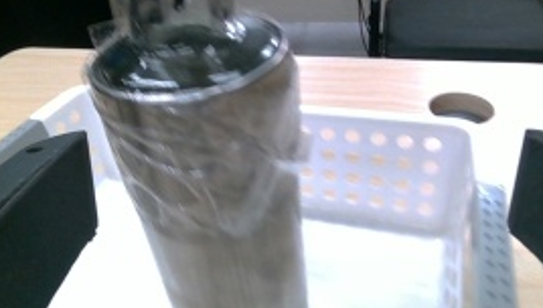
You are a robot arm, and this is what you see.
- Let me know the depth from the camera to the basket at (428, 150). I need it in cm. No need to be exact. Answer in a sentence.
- Seen from the camera, the basket at (428, 150) lies at a depth of 24 cm.
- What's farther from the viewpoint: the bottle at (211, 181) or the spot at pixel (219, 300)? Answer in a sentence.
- Of the pair the bottle at (211, 181) and the spot at pixel (219, 300), the one farther out is the spot at pixel (219, 300).
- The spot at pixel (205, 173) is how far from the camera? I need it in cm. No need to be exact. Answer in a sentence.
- Seen from the camera, the spot at pixel (205, 173) lies at a depth of 11 cm.
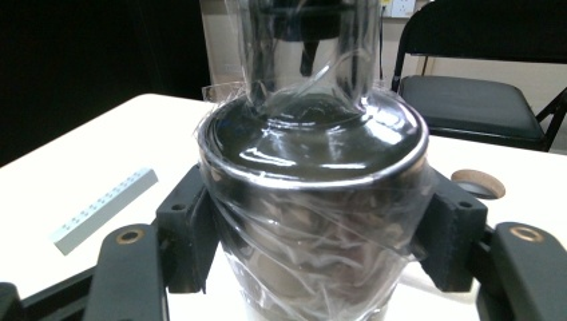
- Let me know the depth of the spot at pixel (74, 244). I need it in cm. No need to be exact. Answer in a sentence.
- Seen from the camera, the spot at pixel (74, 244) lies at a depth of 19 cm.
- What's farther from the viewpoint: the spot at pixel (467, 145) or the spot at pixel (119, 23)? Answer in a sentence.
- Of the pair the spot at pixel (467, 145) and the spot at pixel (119, 23), the one farther out is the spot at pixel (119, 23).
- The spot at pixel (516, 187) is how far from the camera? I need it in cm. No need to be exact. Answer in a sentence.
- Seen from the camera, the spot at pixel (516, 187) lies at a depth of 30 cm.
